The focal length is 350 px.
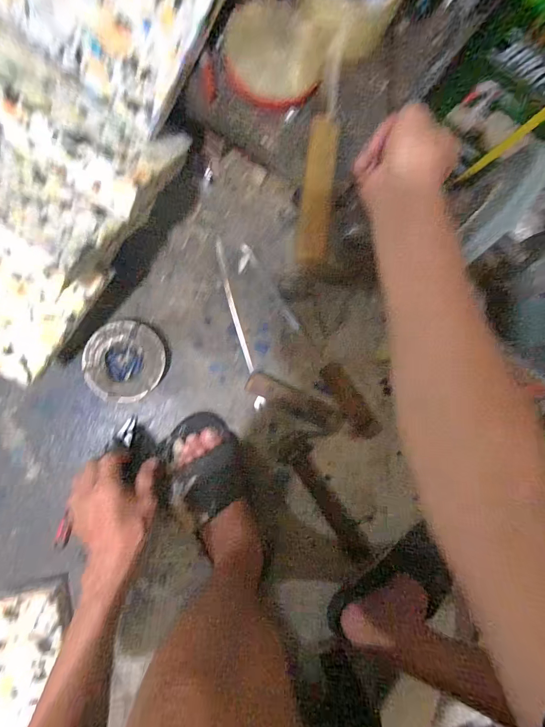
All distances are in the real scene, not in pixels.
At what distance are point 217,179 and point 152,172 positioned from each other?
8.69 inches

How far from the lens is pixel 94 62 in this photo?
0.339 m

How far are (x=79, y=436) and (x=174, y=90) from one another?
18.16 inches

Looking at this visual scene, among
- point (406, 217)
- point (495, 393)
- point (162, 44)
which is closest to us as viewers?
point (495, 393)

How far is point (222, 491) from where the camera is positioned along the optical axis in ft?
1.700

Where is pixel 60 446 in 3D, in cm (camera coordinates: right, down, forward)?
(-31.5, 12.4, 51.7)

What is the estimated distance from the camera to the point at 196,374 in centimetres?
54.5

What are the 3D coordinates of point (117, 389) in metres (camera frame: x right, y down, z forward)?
(-0.222, 0.038, 0.499)

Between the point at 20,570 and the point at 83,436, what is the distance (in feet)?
0.660

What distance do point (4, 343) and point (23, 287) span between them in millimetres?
78

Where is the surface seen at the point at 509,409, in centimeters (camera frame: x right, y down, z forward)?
(15.1, 2.9, 22.2)

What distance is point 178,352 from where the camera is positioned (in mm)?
540

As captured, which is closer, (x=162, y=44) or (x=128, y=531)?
(x=162, y=44)

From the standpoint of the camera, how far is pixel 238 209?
554 millimetres

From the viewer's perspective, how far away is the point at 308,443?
1.860ft

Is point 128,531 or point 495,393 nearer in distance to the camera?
point 495,393

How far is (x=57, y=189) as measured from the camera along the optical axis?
32.5 centimetres

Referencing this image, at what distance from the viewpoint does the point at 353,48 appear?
0.374m

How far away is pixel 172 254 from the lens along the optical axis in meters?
0.534

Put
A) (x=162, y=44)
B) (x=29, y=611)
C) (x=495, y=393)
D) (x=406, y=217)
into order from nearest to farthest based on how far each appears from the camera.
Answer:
(x=495, y=393)
(x=406, y=217)
(x=162, y=44)
(x=29, y=611)

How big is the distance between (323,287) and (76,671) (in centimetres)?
55.1

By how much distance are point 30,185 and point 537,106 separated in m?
0.580
